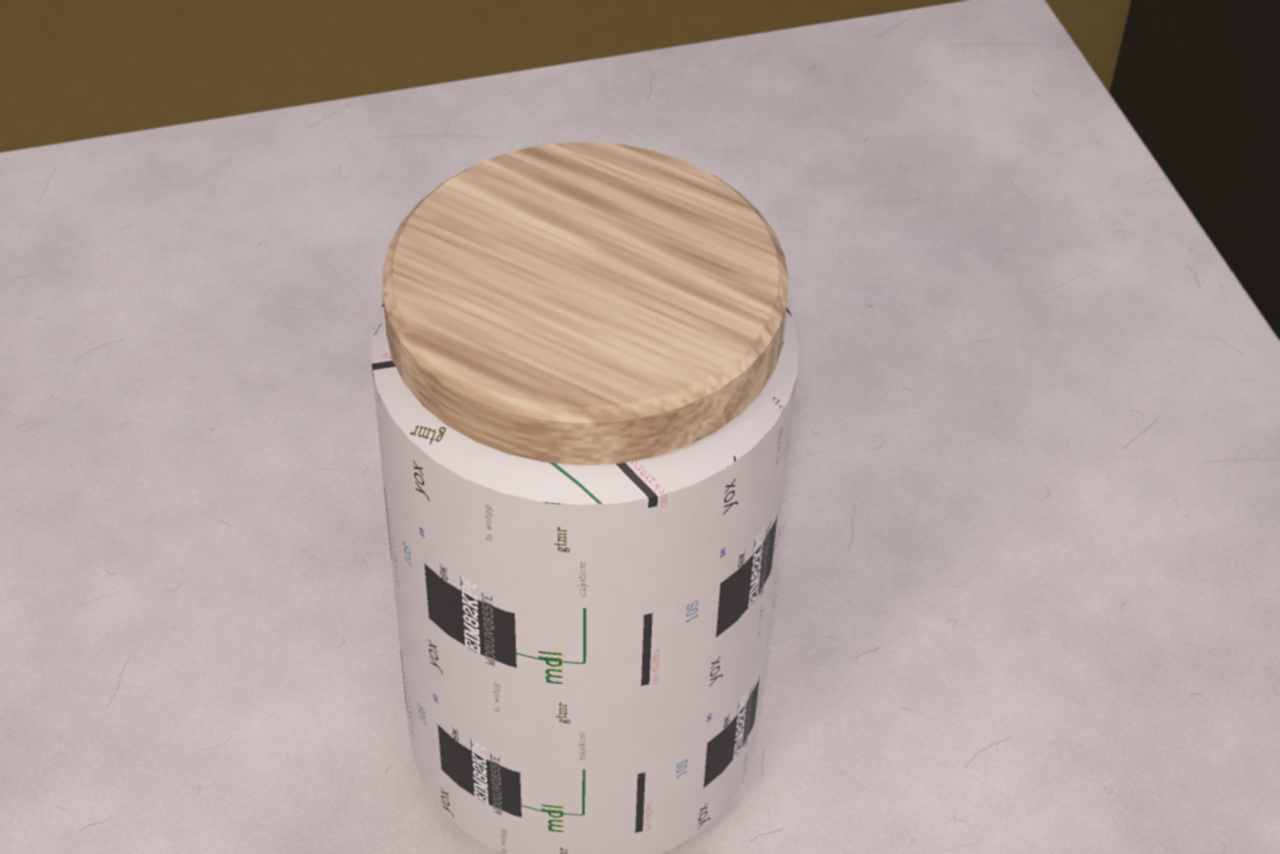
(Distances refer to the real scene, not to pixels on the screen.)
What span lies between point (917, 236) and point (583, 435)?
27.6cm

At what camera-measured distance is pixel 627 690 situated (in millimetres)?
420

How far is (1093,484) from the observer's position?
0.557 m

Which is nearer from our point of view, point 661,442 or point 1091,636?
point 661,442

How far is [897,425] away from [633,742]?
16.7cm

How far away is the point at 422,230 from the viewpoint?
0.395 meters

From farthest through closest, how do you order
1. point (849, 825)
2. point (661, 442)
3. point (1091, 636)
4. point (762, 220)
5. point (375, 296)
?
point (375, 296) → point (1091, 636) → point (849, 825) → point (762, 220) → point (661, 442)

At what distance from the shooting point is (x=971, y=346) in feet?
1.939

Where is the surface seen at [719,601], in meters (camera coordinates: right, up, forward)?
(0.016, -0.034, 0.413)

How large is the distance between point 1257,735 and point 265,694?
0.238m

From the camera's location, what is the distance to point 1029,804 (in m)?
0.489

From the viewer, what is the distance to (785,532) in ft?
1.783

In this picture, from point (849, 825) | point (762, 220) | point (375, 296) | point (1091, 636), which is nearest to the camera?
point (762, 220)

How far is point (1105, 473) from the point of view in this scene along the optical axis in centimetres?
56.0

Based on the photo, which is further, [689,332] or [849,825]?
[849,825]

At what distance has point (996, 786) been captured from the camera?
1.615 ft

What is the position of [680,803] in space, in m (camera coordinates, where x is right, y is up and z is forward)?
(0.009, -0.082, 0.460)

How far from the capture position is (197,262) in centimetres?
60.7

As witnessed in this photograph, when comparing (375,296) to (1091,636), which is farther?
(375,296)

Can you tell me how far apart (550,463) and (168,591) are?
0.604 feet

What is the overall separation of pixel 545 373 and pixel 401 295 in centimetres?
3.3

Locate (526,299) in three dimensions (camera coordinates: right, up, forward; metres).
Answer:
(-0.021, 0.023, 0.383)

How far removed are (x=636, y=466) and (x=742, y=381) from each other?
0.080 feet
